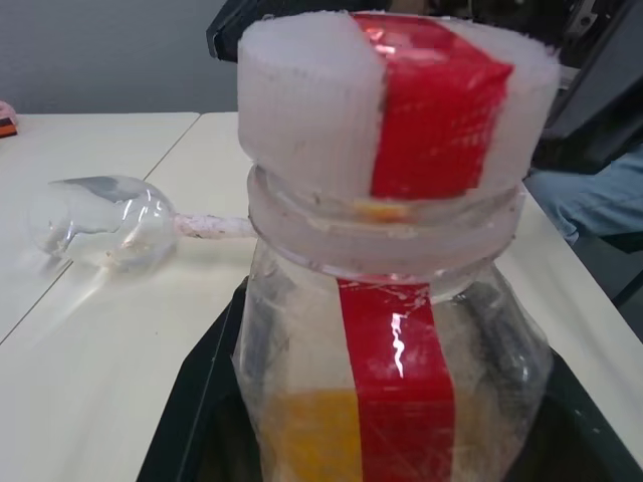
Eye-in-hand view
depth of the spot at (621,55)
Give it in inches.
2.9 in

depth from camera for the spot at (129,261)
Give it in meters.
0.293 m

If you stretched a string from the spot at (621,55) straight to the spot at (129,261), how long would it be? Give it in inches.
11.9 in

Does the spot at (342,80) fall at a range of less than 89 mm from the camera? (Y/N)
Y

